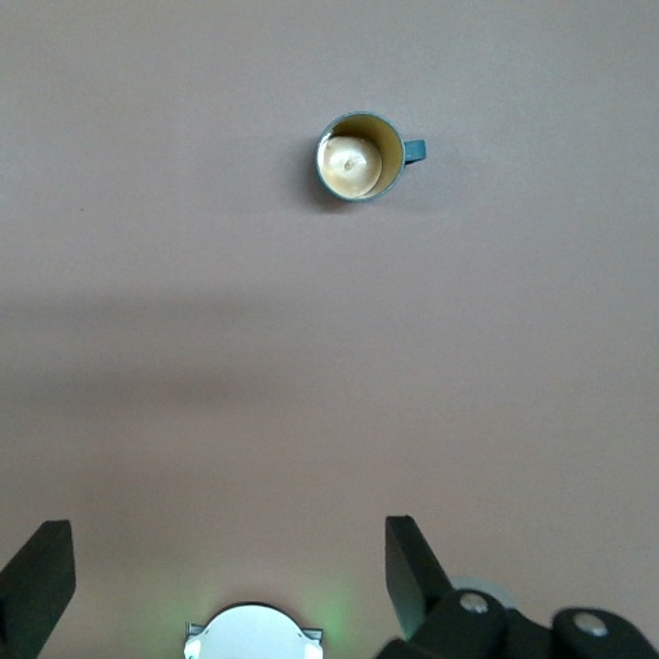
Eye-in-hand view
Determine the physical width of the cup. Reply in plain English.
The estimated width of the cup is 3.7 in.

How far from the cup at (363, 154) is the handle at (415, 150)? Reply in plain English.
distance from the handle at (415, 150) to the cup at (363, 154) is roughly 2.6 in

